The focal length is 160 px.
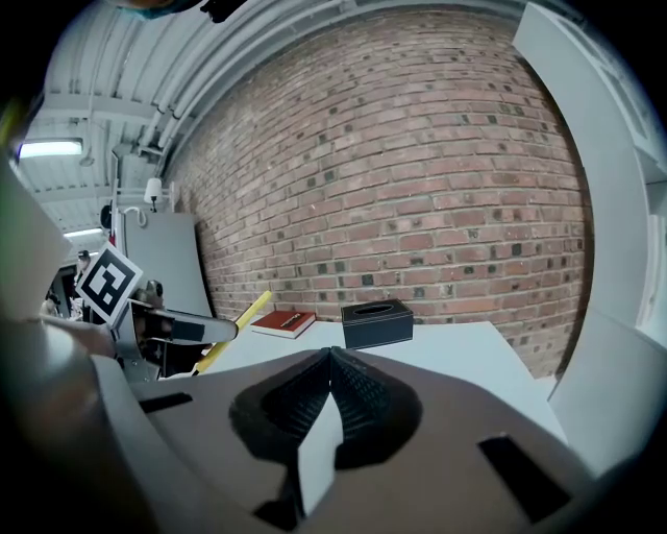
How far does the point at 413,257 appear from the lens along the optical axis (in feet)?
1.586

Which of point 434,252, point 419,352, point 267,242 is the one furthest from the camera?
point 267,242

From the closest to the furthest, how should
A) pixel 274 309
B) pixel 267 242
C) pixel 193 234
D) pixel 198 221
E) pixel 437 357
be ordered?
pixel 437 357 < pixel 267 242 < pixel 274 309 < pixel 193 234 < pixel 198 221

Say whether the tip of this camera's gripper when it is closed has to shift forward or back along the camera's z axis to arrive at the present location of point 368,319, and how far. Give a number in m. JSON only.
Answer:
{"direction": "forward", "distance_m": 0.306}

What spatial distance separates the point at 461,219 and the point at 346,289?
46.2 centimetres

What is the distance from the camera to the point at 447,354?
320mm

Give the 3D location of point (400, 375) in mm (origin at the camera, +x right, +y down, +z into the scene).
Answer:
(34, 54, 67)

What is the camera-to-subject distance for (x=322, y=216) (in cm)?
58.1

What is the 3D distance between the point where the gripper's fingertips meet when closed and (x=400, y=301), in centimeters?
44.0

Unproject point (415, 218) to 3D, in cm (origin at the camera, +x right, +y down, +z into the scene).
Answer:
(26.1, -16.1, 45.9)

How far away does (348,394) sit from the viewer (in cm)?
8.2

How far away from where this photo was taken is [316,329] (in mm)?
594

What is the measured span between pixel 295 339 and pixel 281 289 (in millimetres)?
270

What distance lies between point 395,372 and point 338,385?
4.5 centimetres

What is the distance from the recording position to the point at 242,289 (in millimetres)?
851

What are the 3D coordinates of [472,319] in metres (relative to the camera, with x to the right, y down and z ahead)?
(0.479, 0.175, 0.427)

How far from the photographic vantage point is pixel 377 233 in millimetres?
515

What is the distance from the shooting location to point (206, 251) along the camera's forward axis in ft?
3.171

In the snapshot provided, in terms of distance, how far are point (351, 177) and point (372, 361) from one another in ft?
1.870

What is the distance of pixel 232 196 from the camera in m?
0.763

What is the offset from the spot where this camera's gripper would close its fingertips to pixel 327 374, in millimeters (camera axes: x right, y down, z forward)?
(3, 23, -6)

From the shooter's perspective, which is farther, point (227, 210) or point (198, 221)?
point (198, 221)

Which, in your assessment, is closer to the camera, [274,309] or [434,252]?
[434,252]

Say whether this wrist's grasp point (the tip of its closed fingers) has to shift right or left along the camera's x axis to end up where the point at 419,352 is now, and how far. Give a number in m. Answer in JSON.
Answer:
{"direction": "right", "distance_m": 0.234}

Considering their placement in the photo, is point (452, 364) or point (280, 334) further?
point (280, 334)

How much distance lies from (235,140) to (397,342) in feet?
4.240

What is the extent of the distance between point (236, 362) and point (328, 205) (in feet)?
2.061
